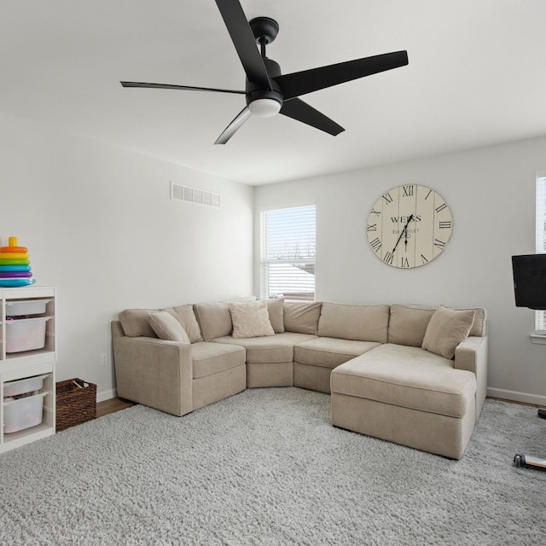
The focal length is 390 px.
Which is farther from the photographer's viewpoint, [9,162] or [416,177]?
[416,177]

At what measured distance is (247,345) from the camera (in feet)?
12.9

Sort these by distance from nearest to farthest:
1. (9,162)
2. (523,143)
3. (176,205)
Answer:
(9,162)
(523,143)
(176,205)

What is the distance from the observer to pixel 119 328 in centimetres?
366

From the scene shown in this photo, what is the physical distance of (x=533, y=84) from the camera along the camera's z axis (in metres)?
2.53

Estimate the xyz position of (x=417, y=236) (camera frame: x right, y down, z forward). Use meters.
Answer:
(1.56, -0.39, 4.16)

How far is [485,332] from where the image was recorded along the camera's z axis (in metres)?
3.50

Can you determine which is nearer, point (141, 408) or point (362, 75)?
point (362, 75)

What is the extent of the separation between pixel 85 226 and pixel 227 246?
1.92 meters

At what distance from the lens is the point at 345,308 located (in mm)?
4367

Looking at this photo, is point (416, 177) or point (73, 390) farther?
point (416, 177)

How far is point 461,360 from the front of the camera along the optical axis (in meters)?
2.91

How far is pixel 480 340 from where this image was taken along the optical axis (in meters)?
3.25

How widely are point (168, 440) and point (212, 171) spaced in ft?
10.2

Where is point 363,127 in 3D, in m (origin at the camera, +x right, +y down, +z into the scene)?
(0.77, -1.23, 3.27)

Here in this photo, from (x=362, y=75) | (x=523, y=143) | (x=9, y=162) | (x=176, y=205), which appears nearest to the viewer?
(x=362, y=75)

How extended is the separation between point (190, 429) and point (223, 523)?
44.5 inches

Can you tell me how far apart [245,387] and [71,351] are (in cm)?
163

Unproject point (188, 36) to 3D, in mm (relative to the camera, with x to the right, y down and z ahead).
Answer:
(-434, -1224, 1994)

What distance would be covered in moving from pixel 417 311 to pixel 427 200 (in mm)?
1199

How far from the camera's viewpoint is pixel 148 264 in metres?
4.04

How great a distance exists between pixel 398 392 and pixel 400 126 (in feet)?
7.05

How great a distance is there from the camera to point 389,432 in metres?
2.69
